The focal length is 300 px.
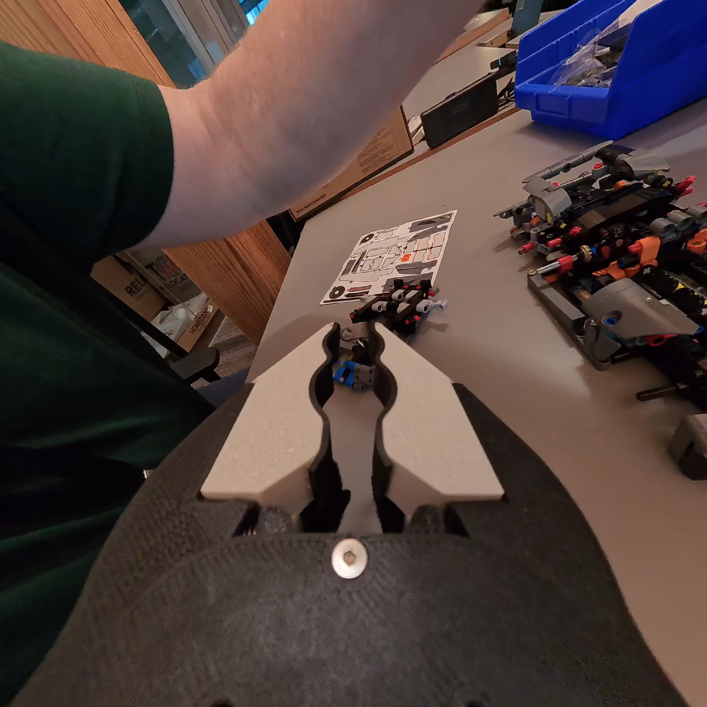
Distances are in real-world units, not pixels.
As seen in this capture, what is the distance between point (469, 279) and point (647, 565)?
0.232m

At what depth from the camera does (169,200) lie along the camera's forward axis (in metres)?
0.250

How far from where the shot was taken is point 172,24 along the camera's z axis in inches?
131.84

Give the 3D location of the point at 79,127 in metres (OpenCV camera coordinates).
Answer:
(-0.186, -0.153, 0.201)

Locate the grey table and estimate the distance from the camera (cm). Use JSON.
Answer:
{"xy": [478, 382], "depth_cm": 21.4}

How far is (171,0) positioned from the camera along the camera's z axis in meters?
3.067

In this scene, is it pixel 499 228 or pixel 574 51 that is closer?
pixel 499 228

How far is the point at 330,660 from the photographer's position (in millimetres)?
39

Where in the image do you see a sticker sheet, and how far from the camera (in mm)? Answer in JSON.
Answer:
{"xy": [394, 256], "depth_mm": 385}

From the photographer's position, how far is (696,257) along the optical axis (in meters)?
0.167

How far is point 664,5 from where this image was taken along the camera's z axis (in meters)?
0.251

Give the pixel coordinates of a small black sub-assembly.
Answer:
(398, 302)

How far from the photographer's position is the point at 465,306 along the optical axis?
27.0 cm

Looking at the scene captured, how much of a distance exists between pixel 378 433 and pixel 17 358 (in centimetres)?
26.7

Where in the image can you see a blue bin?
(612, 65)

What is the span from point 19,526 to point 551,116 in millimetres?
680

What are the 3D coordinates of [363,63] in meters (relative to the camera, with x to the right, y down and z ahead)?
(0.006, -0.156, 0.159)

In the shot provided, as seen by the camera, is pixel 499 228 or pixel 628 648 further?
pixel 499 228

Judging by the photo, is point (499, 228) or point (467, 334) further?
point (499, 228)

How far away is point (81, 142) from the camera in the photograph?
204mm

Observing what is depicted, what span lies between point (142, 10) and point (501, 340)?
5.363 m
